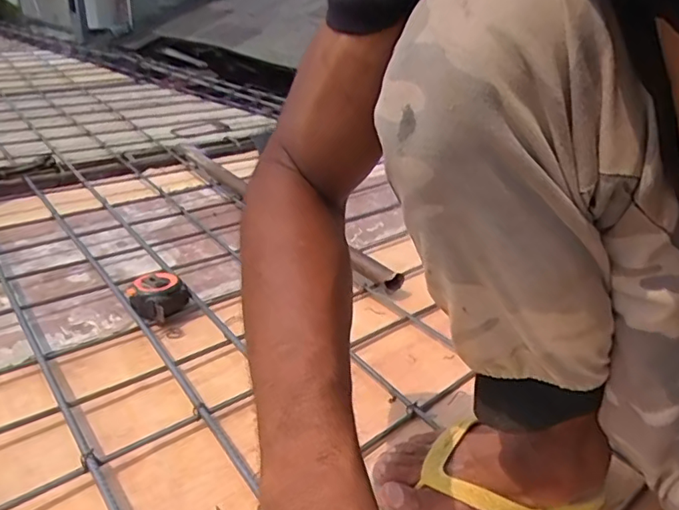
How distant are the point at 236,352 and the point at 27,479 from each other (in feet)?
0.832

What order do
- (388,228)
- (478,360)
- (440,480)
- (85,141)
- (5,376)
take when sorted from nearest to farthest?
(478,360) < (440,480) < (5,376) < (388,228) < (85,141)

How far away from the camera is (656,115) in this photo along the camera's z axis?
22.6 centimetres

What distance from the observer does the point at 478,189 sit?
0.244 m

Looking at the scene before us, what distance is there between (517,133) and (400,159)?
56mm

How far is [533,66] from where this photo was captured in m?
0.209

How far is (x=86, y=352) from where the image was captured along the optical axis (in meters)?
0.656

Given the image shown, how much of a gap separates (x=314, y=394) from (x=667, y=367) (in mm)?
214

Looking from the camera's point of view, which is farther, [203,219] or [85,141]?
[85,141]

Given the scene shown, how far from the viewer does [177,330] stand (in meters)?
0.718

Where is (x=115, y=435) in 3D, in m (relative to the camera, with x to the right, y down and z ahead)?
(-0.230, 0.185, 0.546)

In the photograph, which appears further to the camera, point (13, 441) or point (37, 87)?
point (37, 87)

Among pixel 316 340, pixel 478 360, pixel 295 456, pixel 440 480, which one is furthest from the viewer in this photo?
pixel 440 480

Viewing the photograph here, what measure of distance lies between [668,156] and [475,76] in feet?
0.313

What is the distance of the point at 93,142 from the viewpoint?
1.410 meters

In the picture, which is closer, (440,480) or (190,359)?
(440,480)

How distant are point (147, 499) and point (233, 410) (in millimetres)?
127

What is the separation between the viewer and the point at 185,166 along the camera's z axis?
125.6cm

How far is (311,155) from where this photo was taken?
0.322 m

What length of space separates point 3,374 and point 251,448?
0.990 feet

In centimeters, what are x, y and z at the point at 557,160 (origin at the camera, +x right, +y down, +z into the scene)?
(9.4, -4.0, 22.8)

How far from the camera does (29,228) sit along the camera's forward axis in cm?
94.9

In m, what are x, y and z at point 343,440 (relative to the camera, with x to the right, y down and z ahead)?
(0.002, 0.087, 0.250)
